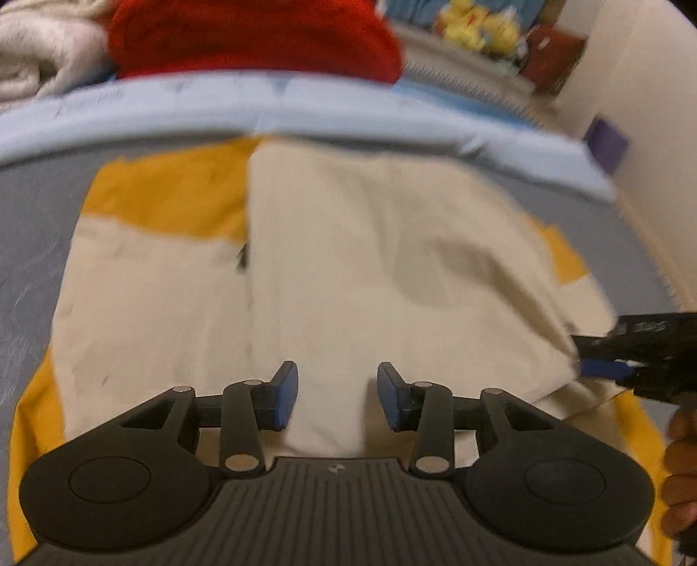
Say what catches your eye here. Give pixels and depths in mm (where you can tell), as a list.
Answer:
- folded red knit [252, 39]: 416 mm
- pale blanket [39, 57]

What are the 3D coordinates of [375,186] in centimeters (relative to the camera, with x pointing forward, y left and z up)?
(26.6, -2.9, 8.7)

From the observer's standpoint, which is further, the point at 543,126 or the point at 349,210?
the point at 543,126

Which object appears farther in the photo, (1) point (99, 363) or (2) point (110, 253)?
(2) point (110, 253)

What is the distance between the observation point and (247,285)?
222 millimetres

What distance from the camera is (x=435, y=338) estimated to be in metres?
0.19

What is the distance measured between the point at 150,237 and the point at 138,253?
1.9 cm

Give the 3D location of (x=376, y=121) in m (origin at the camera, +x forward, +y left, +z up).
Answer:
(0.441, -0.053, 0.252)

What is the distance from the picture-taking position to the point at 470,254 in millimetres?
237

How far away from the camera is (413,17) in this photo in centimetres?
122.4

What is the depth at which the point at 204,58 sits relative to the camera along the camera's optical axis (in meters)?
0.43

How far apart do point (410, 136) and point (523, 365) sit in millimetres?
385

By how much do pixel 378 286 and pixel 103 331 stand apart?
0.18 meters

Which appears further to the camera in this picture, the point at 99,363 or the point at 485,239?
the point at 485,239

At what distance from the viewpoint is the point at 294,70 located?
1.608 feet

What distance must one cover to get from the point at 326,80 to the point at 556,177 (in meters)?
0.53

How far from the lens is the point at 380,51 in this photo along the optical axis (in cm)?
47.3

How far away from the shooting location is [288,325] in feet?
0.61
